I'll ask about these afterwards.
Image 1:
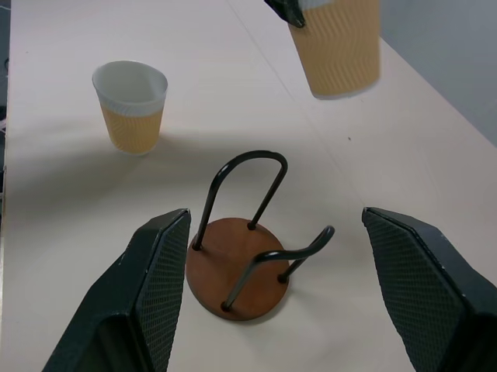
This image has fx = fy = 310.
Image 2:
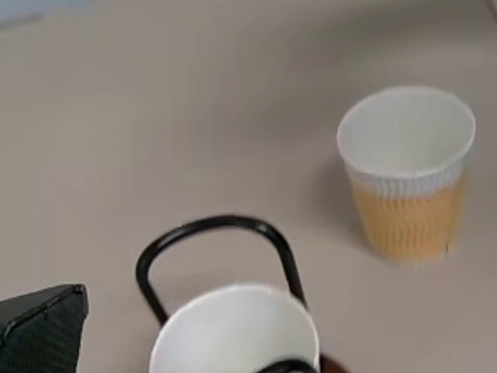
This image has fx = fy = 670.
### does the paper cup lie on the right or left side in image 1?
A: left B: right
A

